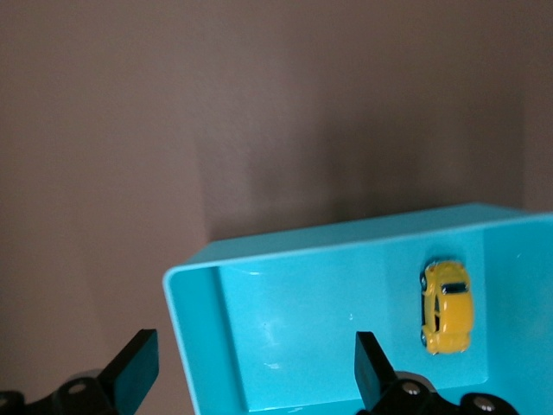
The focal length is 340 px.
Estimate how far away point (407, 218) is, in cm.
32.9
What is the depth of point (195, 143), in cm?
34.6
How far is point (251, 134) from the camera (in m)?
0.343
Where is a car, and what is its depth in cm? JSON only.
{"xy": [448, 304], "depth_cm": 33.4}
